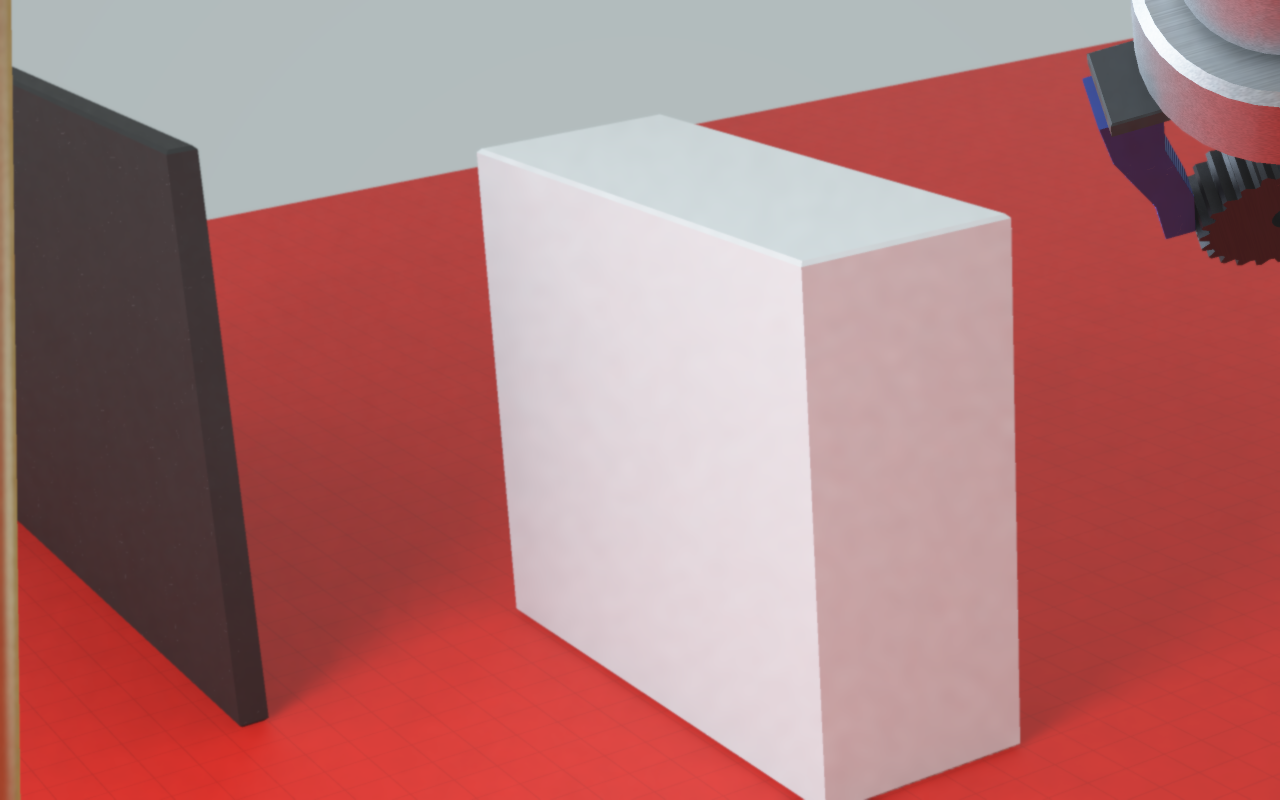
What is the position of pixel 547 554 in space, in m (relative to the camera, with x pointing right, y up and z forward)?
(-0.103, -0.171, 2.753)

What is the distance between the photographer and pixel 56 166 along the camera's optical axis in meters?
2.73

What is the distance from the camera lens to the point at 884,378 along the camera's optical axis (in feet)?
7.40

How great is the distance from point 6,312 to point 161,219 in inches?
88.28

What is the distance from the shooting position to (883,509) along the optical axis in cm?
229.2

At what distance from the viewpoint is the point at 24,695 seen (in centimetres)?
272.6

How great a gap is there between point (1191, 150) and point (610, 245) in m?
2.53

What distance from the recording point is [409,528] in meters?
3.13

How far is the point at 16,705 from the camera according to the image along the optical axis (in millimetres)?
277

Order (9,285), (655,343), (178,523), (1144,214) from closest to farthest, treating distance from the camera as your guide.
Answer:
(9,285) → (655,343) → (178,523) → (1144,214)

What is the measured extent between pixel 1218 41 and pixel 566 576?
218.7cm

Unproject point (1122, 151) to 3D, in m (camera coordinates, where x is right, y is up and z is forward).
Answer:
(0.120, 0.062, 0.618)

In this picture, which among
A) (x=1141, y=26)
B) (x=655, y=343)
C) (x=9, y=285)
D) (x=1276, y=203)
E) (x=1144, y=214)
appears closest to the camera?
(x=9, y=285)

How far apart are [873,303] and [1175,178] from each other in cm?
159.0

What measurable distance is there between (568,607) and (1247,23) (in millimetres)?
2220

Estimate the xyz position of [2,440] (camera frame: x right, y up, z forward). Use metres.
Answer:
(-0.069, -0.004, 0.267)

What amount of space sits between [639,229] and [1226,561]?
886mm

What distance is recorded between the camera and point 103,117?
2.58m

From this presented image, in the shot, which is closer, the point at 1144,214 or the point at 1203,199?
the point at 1203,199

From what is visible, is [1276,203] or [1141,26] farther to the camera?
[1276,203]

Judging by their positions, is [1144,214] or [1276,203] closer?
[1276,203]

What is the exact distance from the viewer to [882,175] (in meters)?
4.70

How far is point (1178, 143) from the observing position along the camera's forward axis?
15.718ft
